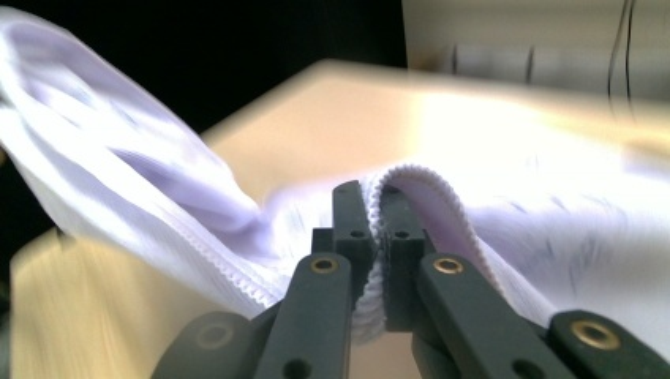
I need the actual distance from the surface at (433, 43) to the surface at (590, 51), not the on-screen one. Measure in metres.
They're about 0.561 metres apart.

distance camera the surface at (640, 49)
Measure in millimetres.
Estimated at 1023 millimetres.

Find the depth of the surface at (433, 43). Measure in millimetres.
1451 millimetres or so.

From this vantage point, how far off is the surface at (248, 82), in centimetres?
The depth is 101.4 centimetres.

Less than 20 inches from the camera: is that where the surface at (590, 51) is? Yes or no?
no

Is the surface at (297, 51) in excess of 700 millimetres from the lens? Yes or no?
yes

